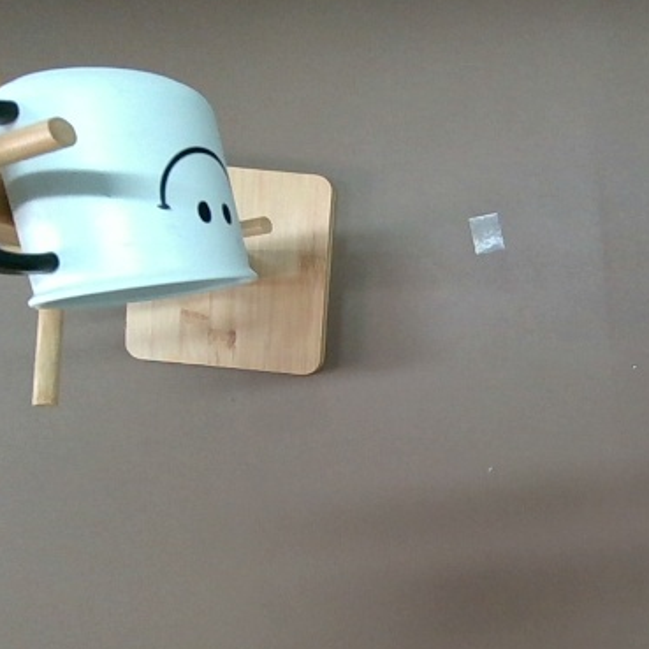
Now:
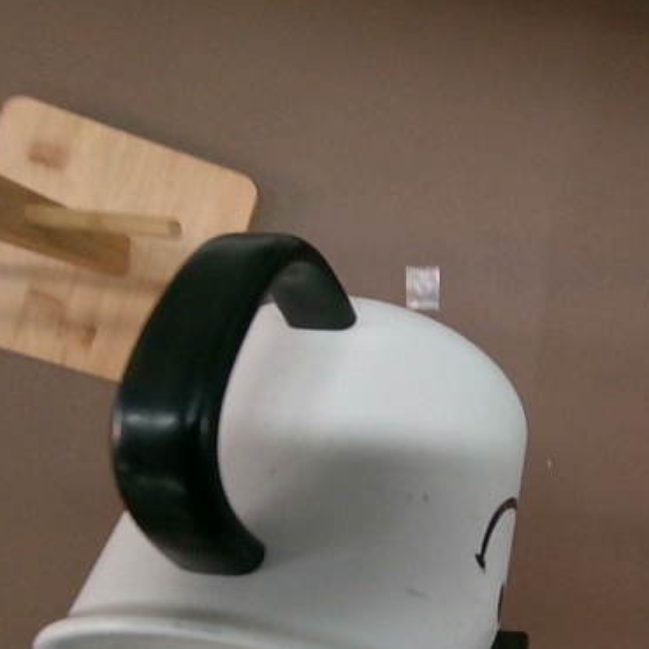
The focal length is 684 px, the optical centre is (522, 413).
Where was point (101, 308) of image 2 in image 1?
[235, 313]
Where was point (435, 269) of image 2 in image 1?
[494, 215]
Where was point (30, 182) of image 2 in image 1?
hidden
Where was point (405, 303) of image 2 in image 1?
[474, 251]
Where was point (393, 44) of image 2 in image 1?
[415, 24]
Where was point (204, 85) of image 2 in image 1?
[272, 108]
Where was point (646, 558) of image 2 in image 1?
out of view
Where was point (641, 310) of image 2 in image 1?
out of view
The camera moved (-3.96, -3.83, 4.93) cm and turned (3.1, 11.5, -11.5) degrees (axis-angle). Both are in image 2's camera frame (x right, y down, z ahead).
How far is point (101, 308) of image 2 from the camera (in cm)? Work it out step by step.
In image 1: (235, 313)
Lens distortion: small
Corrected for the turn = (235, 313) rotated by (-3.1, -11.5, 11.5) degrees = (87, 266)
Disparity in y = 266 - 308 = -42 px
Pixels from centre = 266 - 413 = -147 px
Depth = (focal length · move down - pixels from centre · move ahead) / disparity = (684 · (-3.83) - (-147) · 4.93) / (-42) = (-2619.72 - (-724.71)) / (-42) = -1895.01 / (-42) = 45.1 cm
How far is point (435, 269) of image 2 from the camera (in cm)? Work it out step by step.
In image 1: (494, 215)
Lens distortion: small
Corrected for the turn = (494, 215) rotated by (-3.1, -11.5, 11.5) degrees = (393, 235)
Disparity in x = 393 - 435 = -42 px
Pixels from centre = 393 - 522 = -129 px
Depth = (focal length · move right - pixels from centre · move ahead) / disparity = (684 · (-3.96) - (-129) · 4.93) / (-42) = (-2708.64 - (-635.97)) / (-42) = -2072.67 / (-42) = 49.3 cm
